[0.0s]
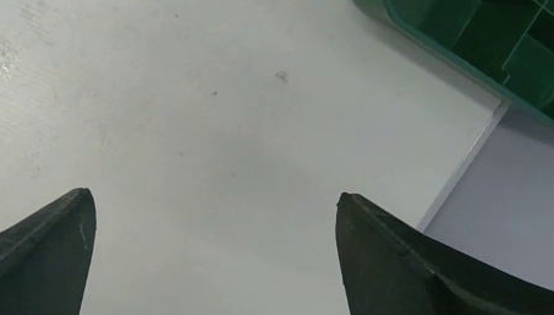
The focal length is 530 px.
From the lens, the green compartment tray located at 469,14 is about 42.9 cm away.
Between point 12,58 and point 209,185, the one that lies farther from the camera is point 209,185.
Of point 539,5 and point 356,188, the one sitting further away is point 356,188.
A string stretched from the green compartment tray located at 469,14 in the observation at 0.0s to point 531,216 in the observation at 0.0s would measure 16.9 cm.
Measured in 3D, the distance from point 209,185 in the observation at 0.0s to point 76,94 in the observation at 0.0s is 12.4 cm.
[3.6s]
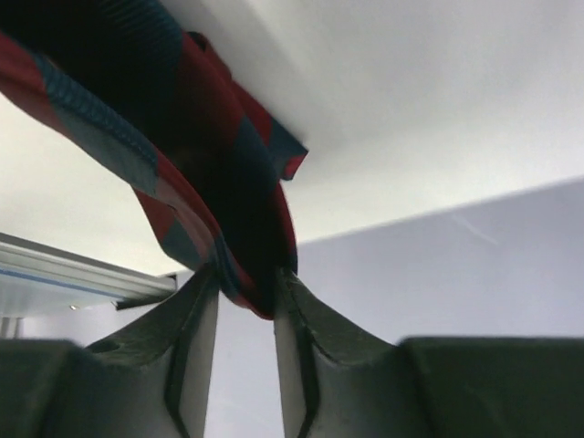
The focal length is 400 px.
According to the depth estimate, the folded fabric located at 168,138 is 12.9 cm from the camera.
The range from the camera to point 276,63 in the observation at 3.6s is 12.4 cm.
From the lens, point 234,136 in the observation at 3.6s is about 13.0 cm away.
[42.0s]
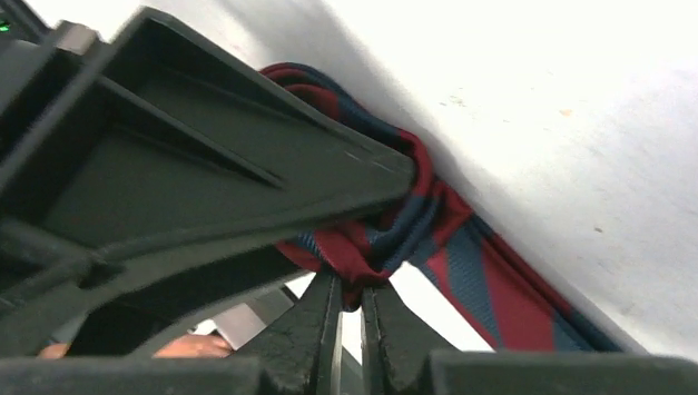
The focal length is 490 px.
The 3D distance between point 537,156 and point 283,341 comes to 7.4 cm.
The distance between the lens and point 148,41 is 12.7 cm.
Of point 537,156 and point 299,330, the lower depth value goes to point 299,330.
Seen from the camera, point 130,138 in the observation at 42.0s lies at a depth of 12.4 cm.
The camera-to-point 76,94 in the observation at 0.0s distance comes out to 37.1 cm.
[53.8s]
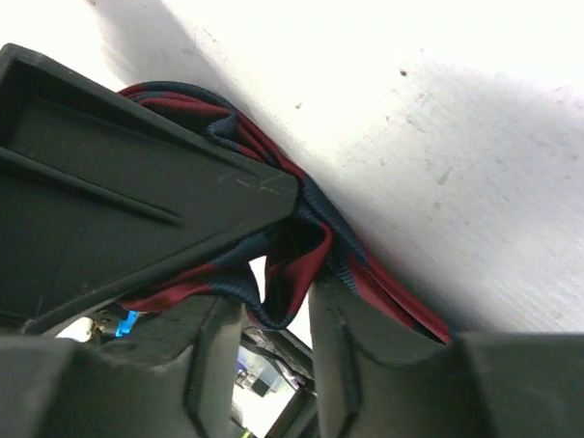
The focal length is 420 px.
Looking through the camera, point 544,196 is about 7.9 cm away.
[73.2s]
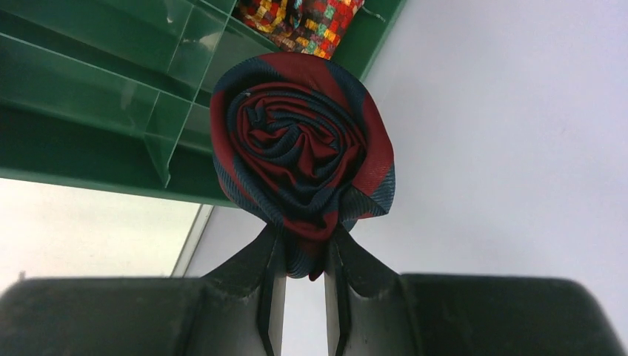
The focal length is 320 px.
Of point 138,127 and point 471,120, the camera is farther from point 138,127.
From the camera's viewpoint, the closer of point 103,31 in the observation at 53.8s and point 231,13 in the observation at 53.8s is point 231,13 in the observation at 53.8s.
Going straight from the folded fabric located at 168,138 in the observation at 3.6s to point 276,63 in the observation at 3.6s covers 4.3 cm.
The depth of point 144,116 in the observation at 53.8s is 10.7 cm.
